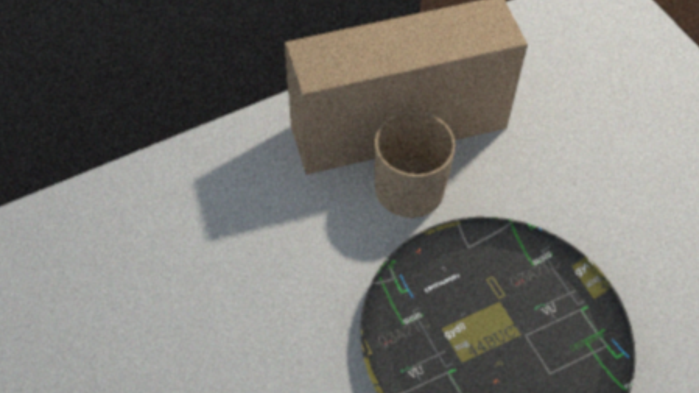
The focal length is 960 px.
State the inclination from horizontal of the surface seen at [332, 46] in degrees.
0

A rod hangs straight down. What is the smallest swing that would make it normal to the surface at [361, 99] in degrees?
90

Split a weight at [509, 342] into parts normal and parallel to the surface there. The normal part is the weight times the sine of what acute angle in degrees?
90

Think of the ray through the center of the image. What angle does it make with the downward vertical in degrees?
32

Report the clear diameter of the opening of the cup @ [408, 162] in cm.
6.3

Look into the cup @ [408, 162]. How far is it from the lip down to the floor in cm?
6.8

